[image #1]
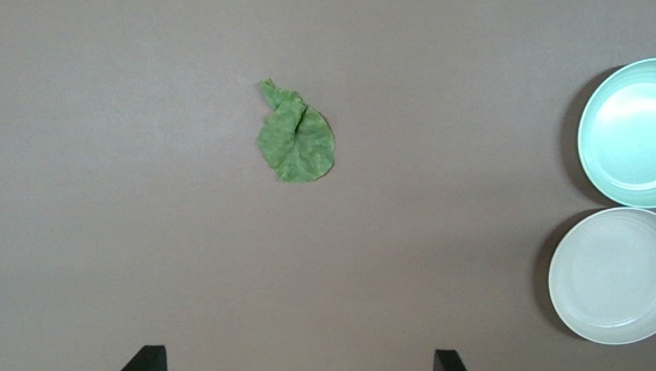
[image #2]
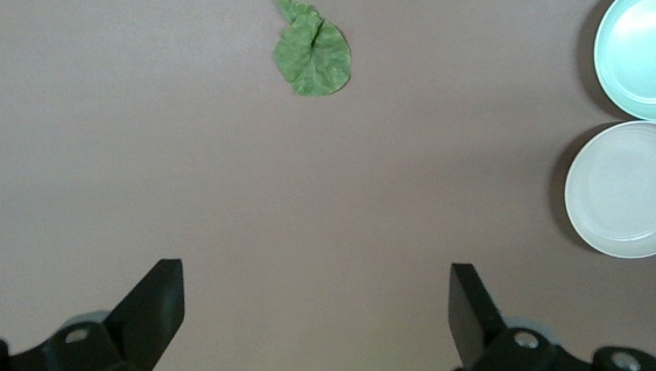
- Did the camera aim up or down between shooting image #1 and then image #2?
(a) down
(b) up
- a
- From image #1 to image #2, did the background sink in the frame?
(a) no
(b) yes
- a
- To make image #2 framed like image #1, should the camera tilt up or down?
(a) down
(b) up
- b
